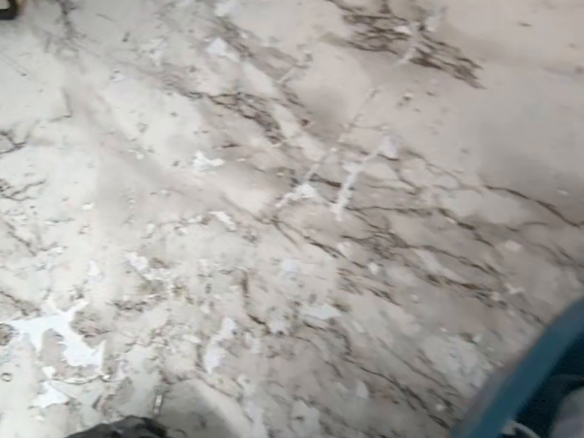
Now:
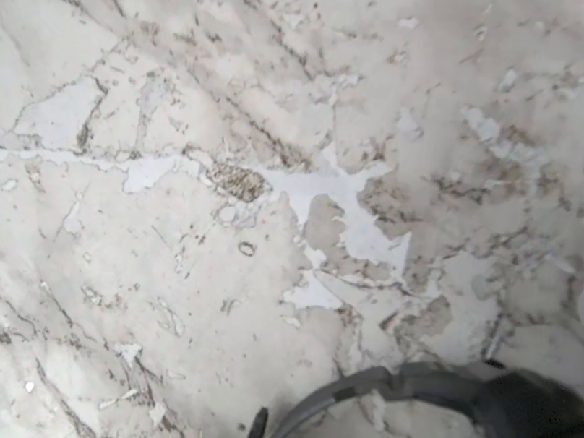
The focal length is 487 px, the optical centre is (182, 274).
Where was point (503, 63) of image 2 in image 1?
[145, 220]
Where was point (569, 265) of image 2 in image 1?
[196, 338]
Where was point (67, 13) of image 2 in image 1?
out of view
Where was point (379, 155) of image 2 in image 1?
[80, 295]
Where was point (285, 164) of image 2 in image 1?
[24, 314]
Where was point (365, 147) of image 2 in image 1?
[71, 292]
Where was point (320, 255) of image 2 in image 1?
[51, 369]
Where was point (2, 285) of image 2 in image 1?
out of view
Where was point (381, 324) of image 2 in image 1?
[93, 405]
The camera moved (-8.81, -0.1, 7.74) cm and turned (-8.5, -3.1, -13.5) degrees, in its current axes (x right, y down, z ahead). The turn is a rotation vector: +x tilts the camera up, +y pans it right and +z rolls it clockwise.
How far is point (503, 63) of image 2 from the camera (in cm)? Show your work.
Match in image 1: (145, 220)
Lens distortion: small, but non-square pixels can throw off triangulation
Depth by eye: about 14.0 cm
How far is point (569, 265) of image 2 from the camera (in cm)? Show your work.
Match in image 1: (196, 338)
Lens distortion: small
Without the rotation = (196, 338) rotated by (8.5, 3.1, 13.5) degrees = (215, 271)
Parallax in x = 215 - 569 = -354 px
Pixels from centre = 215 - 182 = 33 px
Depth = (focal length * move right - pixels from centre * move ahead) / parallax = (487 * (-8.81) - 33 * 7.74) / (-354) = (-4290.47 - 255.42) / (-354) = -4545.89 / (-354) = 12.8 cm
